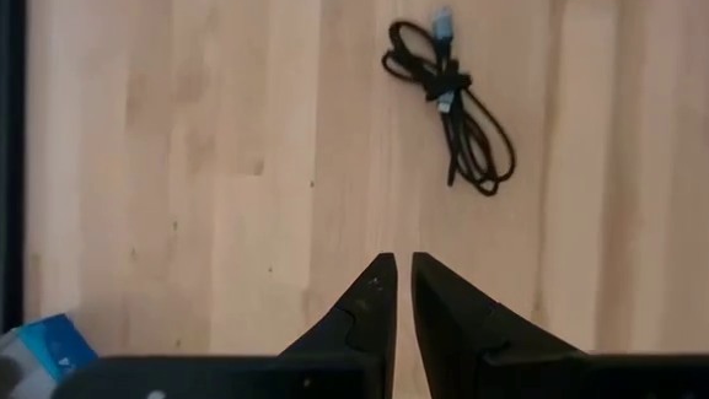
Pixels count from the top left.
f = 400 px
Work out how far point (102, 289) is from the camera's viewpoint.
~39.2cm

Point (78, 141) and point (602, 198): distance?
~47.6cm

Camera-to-point (535, 163) range?
~31.3cm

Please report the distance between the lens and point (576, 116).
~30.6cm

Which lies at the greater depth: point (188, 70) or point (602, 198)?
Point (188, 70)

Tell me the distance from the camera to point (78, 141).
~39.3cm

Work out how far point (242, 143) is from the camera's viewpoint.
~36.1cm

